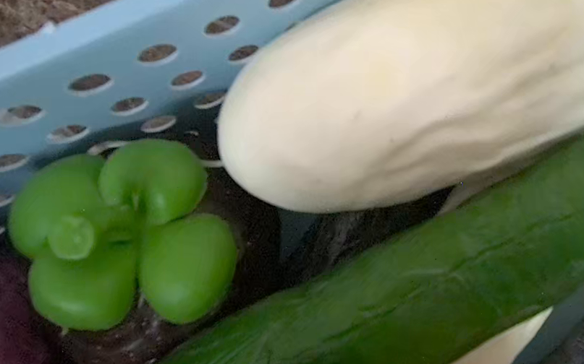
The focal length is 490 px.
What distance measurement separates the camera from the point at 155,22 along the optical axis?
0.106m

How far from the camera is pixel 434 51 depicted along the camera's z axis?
0.094m

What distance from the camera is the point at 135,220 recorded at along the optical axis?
0.404ft

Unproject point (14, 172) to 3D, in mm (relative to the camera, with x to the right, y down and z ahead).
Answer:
(-63, -3, 140)

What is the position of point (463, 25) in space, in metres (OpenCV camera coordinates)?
(0.034, -0.030, 0.091)

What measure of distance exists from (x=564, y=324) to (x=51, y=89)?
0.147 meters

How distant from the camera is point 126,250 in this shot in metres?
0.123

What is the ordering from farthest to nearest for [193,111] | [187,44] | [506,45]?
[193,111] > [187,44] > [506,45]

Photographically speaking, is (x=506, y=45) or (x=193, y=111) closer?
(x=506, y=45)

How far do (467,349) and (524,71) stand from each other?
0.181ft

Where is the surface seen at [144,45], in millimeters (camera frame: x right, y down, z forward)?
(-29, -27, 113)

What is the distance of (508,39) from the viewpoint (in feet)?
0.292

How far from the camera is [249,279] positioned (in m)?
0.134

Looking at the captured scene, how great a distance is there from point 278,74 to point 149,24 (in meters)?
0.026

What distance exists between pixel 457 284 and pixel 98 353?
0.086 meters

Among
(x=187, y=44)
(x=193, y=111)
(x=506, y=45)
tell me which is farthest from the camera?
(x=193, y=111)

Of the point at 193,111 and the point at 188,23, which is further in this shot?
the point at 193,111

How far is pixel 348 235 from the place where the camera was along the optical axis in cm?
13.6

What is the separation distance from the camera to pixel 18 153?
0.442 ft

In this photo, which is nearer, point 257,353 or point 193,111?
point 257,353

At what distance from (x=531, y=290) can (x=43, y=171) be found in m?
0.113

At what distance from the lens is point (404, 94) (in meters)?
0.097

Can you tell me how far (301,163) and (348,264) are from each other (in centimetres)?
2.3
